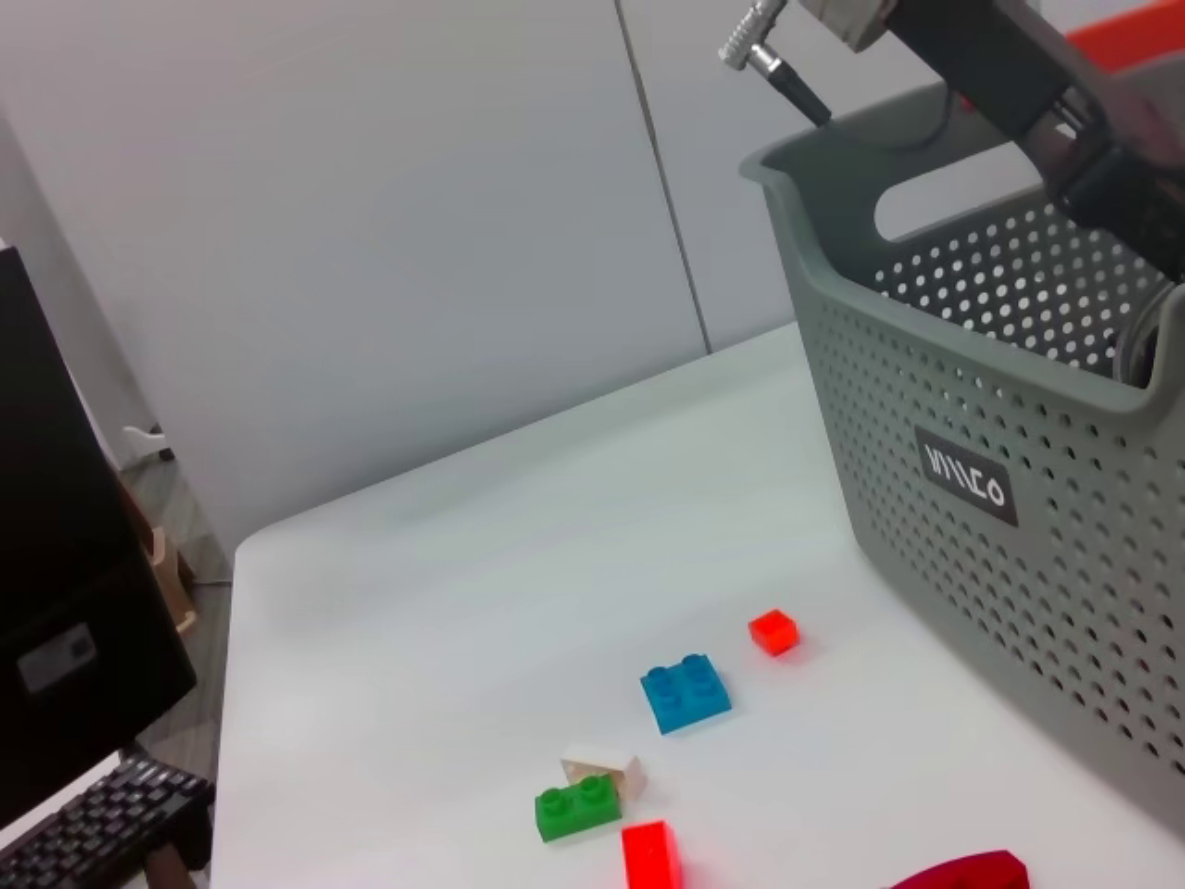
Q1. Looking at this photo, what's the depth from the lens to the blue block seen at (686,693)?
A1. About 48.0 cm.

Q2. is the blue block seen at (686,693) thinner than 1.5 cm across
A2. No.

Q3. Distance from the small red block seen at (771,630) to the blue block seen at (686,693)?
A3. About 4.9 cm.

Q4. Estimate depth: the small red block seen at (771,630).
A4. About 49.9 cm.

